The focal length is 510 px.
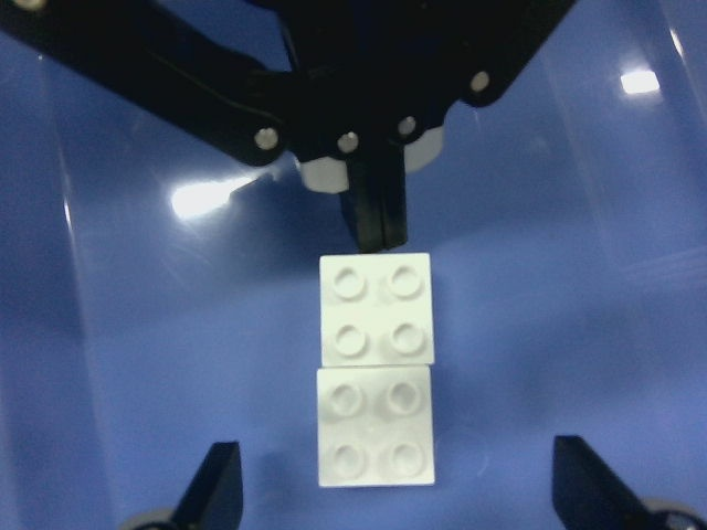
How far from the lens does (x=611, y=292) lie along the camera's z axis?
0.164 m

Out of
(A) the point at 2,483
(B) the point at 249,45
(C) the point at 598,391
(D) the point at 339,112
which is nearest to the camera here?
(D) the point at 339,112

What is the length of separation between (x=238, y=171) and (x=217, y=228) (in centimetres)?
2.0

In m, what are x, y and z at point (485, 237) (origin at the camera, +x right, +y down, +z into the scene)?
(0.042, -0.009, 0.168)

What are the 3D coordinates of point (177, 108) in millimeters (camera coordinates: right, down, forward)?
(-35, -31, 102)

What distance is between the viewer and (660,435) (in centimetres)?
15.8

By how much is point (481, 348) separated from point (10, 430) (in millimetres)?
138

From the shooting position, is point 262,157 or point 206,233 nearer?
point 262,157

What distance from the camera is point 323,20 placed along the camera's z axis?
0.095m

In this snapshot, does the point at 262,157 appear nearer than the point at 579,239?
Yes

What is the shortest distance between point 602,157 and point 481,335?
0.072 metres

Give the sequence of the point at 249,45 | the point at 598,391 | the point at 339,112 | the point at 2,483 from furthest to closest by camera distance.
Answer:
1. the point at 249,45
2. the point at 598,391
3. the point at 2,483
4. the point at 339,112

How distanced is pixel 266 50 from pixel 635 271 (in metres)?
0.145

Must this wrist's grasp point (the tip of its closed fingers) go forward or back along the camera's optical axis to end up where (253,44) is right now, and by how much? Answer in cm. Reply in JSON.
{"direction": "forward", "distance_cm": 2.0}

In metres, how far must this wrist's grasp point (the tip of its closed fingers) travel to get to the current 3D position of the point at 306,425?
0.028

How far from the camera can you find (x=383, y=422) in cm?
14.1

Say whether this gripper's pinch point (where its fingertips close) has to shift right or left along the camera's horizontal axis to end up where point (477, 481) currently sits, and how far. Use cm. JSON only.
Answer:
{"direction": "right", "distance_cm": 2.6}

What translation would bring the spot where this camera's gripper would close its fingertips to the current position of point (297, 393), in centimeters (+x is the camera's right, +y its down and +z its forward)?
(-3.0, -1.7, 0.3)

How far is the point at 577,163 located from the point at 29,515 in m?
0.194

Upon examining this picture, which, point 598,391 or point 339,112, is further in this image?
point 598,391

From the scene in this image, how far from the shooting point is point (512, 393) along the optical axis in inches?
6.34

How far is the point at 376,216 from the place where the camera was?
0.144 metres

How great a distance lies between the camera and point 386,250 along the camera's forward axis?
16.6 centimetres

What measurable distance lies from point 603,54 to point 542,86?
2.4 cm

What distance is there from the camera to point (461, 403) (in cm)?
16.1

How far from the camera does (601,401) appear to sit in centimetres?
16.0

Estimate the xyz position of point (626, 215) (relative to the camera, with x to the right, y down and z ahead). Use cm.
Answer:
(8.9, -1.6, 16.8)
